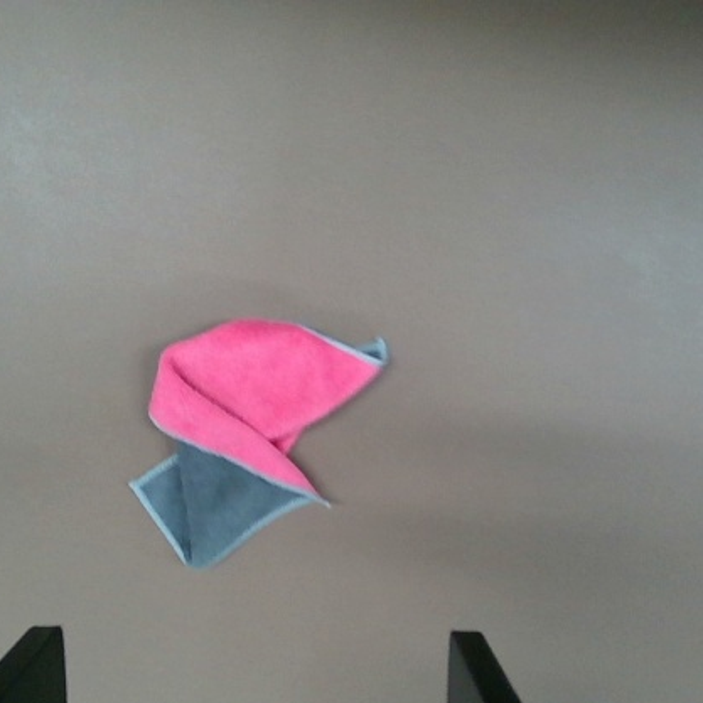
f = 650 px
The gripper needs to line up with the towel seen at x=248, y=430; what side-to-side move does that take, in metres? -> Left by 0.031 m
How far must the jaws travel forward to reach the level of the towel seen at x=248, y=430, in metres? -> 0.355 m
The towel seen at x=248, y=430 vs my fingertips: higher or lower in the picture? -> Higher
